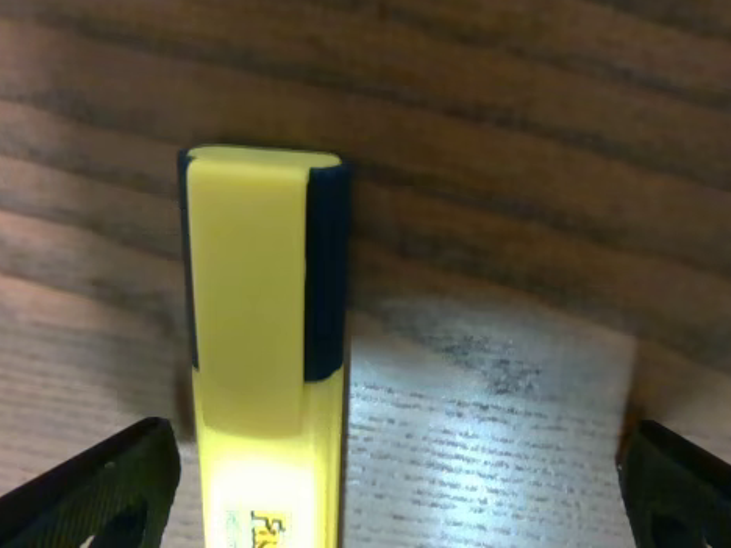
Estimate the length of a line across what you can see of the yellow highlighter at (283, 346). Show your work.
True span ≈ 2.3 cm
Edge pixels: (192, 346), (342, 346)
Apparent span = 342 − 192 = 150 px
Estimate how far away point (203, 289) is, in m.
0.073
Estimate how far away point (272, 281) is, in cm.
7.2
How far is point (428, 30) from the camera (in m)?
0.073
